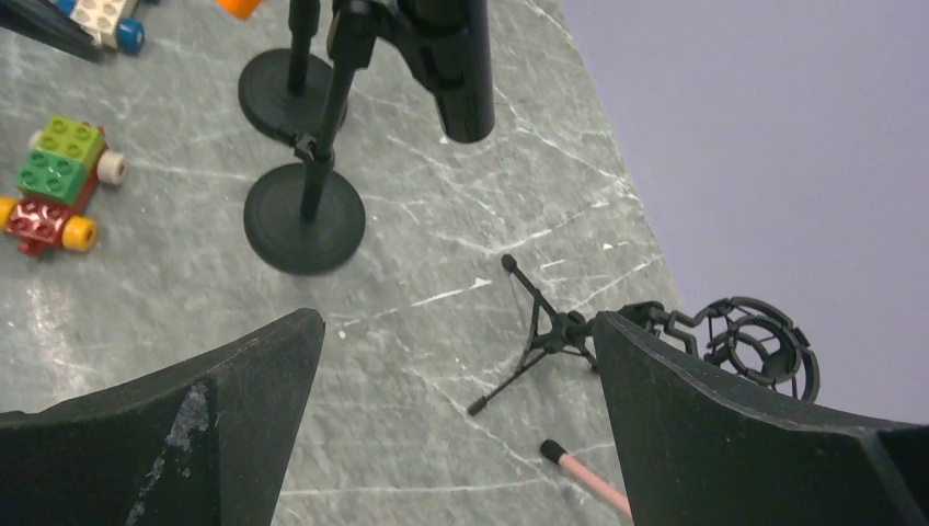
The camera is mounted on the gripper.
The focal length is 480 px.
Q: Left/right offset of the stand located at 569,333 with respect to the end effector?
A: Right: 9.8 centimetres.
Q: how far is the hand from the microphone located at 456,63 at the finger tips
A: Approximately 13.4 centimetres.
